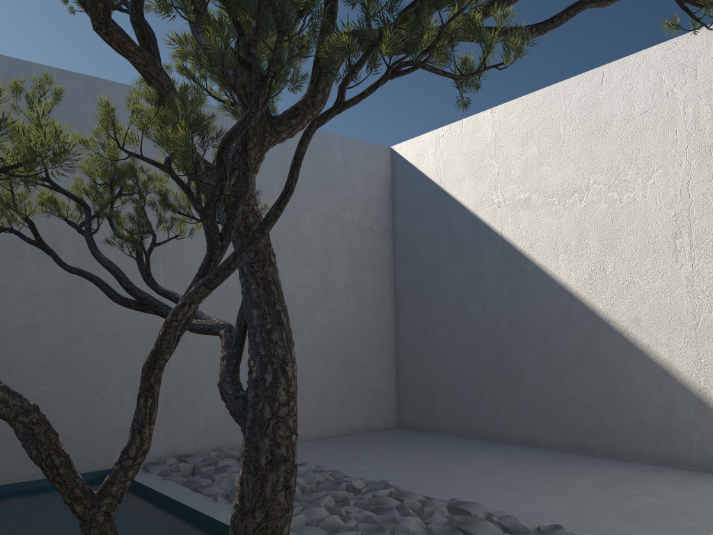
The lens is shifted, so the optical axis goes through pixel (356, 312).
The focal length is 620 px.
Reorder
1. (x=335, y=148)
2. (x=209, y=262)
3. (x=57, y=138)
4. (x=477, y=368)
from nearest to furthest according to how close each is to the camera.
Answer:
1. (x=57, y=138)
2. (x=209, y=262)
3. (x=477, y=368)
4. (x=335, y=148)

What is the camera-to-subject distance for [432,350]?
18.5 ft

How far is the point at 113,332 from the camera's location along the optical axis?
14.3ft

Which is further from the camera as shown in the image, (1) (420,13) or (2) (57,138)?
(1) (420,13)

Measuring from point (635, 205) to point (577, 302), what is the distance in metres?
0.78

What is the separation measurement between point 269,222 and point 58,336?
345 cm

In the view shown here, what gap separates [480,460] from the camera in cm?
428

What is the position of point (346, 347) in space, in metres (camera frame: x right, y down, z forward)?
(-0.09, 0.33, 5.63)

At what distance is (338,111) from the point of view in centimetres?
117

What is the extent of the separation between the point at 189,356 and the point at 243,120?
12.3 ft

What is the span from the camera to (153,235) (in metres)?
2.15

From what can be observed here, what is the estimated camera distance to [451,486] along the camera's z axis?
3.56 metres

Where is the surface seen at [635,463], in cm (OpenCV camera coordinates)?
(184, 100, 407)

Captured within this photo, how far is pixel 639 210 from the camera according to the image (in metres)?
4.14

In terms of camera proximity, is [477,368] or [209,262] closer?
[209,262]

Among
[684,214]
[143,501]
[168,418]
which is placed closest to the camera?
[143,501]

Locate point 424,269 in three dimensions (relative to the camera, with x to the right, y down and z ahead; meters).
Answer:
(0.63, -0.39, 5.71)

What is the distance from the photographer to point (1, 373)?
12.8ft

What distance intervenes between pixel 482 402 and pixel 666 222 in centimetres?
201

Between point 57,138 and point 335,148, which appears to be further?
point 335,148

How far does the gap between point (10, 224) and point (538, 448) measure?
3865 mm

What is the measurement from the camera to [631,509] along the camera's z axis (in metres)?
3.02

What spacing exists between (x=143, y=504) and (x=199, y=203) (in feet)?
9.07
